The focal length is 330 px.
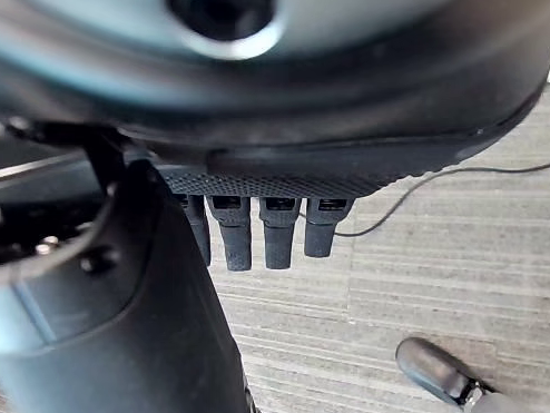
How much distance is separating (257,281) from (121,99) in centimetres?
65.9

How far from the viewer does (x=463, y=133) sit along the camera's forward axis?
6.9 cm

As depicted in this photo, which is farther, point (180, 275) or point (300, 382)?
point (300, 382)

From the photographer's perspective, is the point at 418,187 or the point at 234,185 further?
the point at 418,187

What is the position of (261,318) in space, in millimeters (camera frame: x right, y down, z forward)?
(-28, 227, 668)

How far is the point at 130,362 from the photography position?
51 millimetres

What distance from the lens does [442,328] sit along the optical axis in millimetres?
566

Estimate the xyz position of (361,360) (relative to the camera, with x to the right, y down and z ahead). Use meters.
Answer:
(0.154, 0.276, 0.596)

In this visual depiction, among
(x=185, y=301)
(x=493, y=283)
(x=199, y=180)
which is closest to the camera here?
(x=185, y=301)

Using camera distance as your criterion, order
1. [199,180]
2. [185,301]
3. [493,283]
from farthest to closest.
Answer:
[493,283], [199,180], [185,301]

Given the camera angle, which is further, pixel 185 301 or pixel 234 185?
pixel 234 185

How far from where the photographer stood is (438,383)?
523 mm

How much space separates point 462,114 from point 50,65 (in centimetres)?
6.7

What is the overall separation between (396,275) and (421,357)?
0.138 meters

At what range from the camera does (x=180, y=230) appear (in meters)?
0.064

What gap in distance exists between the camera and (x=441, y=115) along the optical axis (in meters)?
0.062

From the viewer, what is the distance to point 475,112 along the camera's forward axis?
0.211 feet

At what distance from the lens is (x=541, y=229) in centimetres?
55.3

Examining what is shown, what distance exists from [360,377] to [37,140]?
0.652m

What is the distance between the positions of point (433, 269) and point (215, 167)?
1.978 feet

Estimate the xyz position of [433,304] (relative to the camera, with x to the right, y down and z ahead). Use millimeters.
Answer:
(272, 169, 578)

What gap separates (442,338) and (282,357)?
286 mm

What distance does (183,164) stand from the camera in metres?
0.074
